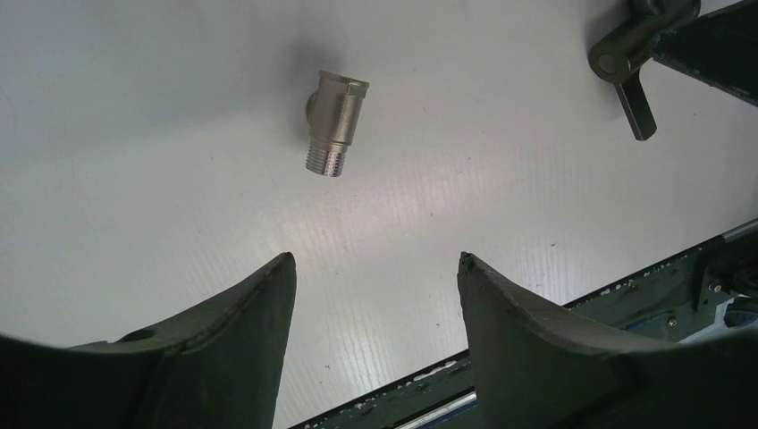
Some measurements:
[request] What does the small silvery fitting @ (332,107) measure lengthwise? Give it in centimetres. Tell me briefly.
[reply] Looks like 5.0 cm.
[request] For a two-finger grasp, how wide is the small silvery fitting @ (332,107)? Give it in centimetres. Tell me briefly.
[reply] Something like 2.5 cm.
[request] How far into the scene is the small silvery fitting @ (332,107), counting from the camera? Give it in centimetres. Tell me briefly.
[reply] 18.8 cm from the camera.
